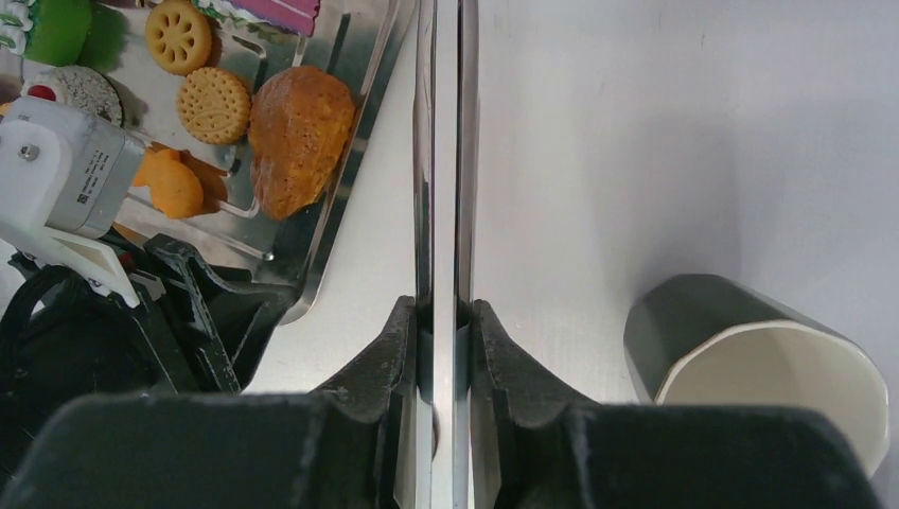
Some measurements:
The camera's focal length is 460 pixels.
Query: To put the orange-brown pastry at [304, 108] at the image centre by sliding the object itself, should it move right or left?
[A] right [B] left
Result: A
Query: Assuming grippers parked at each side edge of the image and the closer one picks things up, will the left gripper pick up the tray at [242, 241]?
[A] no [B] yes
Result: B
